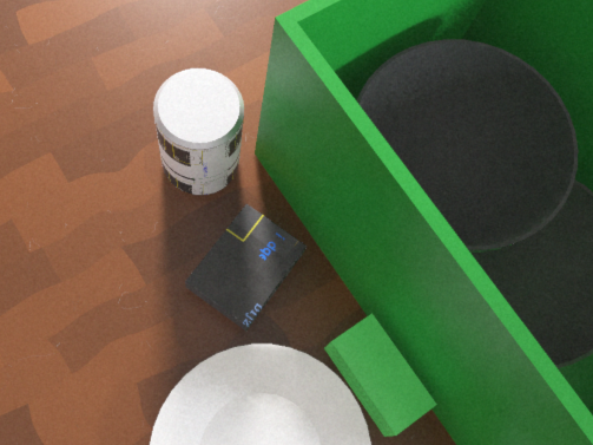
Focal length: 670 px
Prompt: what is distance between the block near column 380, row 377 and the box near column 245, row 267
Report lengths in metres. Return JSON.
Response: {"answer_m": 0.149}

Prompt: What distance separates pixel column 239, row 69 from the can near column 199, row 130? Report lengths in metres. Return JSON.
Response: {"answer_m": 0.171}

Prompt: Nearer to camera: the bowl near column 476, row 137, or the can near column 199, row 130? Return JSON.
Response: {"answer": "can"}

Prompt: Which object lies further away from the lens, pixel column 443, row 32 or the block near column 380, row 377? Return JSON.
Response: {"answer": "pixel column 443, row 32"}

